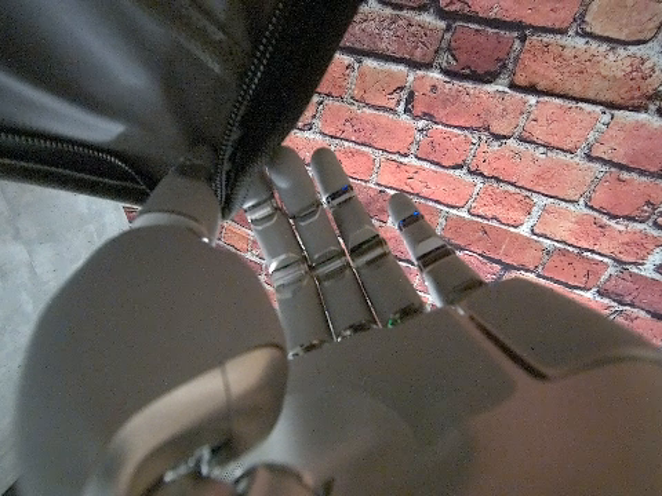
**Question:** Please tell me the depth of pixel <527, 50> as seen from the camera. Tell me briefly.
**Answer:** The distance between the lens and pixel <527, 50> is 18.4 in.

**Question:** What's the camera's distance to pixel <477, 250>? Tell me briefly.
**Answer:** Pixel <477, 250> lies at roughly 24.8 in from the camera.

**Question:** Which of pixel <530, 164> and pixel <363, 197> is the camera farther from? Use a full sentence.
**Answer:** Given pixel <530, 164> and pixel <363, 197>, the farther one from the lens is pixel <363, 197>.

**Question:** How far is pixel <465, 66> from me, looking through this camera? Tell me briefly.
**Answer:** Pixel <465, 66> has a depth from the camera of 19.6 in.

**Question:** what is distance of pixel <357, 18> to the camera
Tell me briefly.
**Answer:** The photo places pixel <357, 18> at a depth of 20.4 in.

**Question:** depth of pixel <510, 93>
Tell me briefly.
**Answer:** Along the camera's viewing axis, pixel <510, 93> is 19.4 in out.

